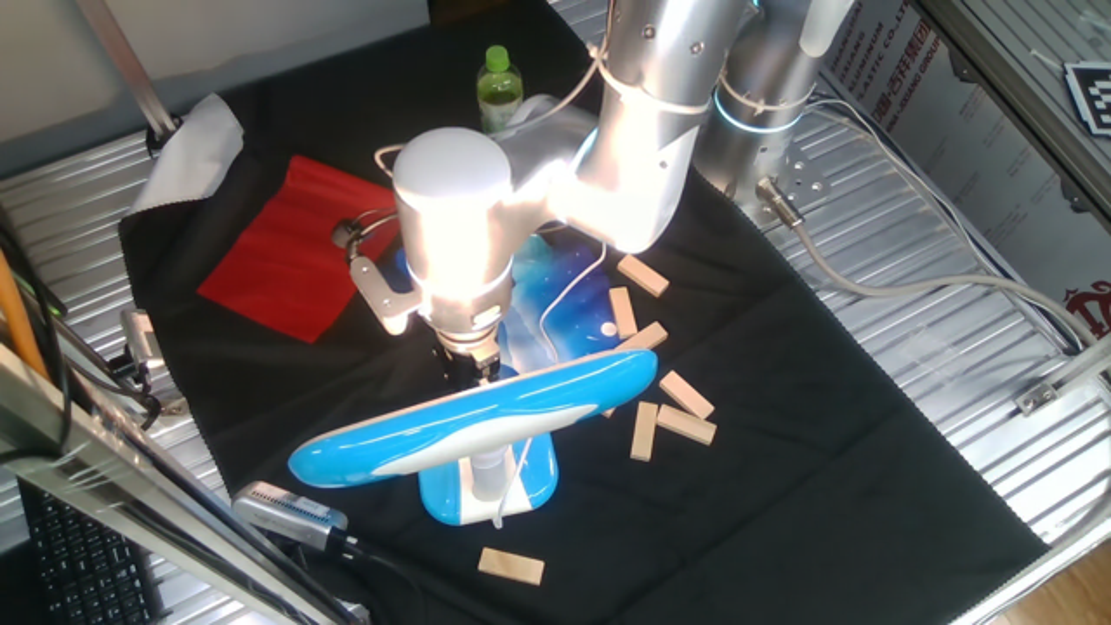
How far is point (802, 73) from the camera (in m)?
1.002
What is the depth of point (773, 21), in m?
0.943
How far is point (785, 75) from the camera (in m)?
0.999
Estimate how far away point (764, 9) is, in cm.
93.8
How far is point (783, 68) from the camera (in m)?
0.989
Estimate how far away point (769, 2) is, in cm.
92.1
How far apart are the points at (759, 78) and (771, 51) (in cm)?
4.4
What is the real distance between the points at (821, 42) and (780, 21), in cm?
6.3
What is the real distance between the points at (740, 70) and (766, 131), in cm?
10.2
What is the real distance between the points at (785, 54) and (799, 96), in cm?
8.8
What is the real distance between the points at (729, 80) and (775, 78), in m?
0.068
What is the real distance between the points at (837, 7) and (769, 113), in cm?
18.1
